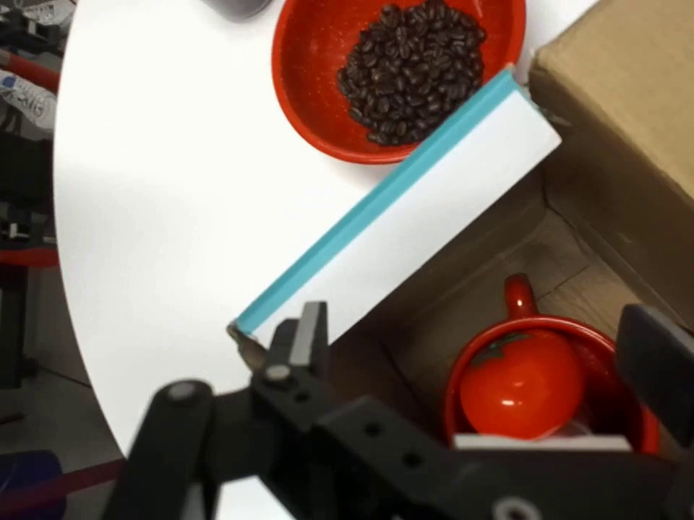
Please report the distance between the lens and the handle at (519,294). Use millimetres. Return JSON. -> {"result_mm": 259}
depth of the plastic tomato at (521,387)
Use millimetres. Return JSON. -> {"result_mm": 226}
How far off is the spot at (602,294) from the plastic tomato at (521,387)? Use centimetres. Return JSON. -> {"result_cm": 11.3}
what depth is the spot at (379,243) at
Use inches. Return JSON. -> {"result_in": 7.8}
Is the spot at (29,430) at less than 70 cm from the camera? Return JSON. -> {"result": false}
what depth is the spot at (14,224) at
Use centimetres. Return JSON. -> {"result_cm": 48.6}
